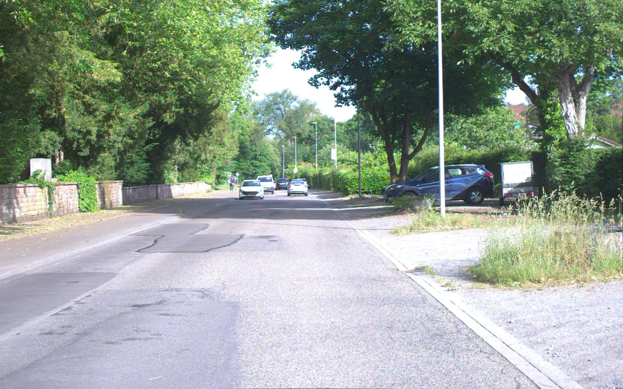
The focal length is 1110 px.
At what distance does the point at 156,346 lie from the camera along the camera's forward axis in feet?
31.5

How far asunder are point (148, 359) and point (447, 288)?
6.54 m

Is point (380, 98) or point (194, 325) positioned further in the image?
point (380, 98)

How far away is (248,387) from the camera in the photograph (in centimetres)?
800

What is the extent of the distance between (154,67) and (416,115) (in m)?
17.6

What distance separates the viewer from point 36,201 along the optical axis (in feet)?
126

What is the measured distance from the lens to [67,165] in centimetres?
5042

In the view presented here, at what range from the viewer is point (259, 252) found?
21655 mm

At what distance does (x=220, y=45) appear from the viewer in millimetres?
64267

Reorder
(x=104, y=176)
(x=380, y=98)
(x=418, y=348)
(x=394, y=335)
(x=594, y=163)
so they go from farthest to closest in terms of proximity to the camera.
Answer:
1. (x=380, y=98)
2. (x=104, y=176)
3. (x=594, y=163)
4. (x=394, y=335)
5. (x=418, y=348)

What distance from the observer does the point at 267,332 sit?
10.8 m

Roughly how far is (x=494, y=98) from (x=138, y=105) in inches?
678

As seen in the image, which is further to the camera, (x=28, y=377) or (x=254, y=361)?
(x=254, y=361)

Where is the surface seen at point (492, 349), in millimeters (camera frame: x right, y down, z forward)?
(1600, 1378, 9718)

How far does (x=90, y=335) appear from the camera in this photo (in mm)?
10425

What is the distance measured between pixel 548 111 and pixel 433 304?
34.7m

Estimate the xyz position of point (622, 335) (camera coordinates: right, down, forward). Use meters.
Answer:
(2.78, 1.28, 9.87)

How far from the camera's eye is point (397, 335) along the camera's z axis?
10546 mm

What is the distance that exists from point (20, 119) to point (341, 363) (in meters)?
28.8

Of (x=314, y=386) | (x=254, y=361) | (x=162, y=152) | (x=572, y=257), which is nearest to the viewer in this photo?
(x=314, y=386)

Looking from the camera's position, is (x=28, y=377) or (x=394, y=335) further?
(x=394, y=335)

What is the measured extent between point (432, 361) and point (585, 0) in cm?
2344

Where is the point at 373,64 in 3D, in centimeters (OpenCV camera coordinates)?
(324, -633, 5592)
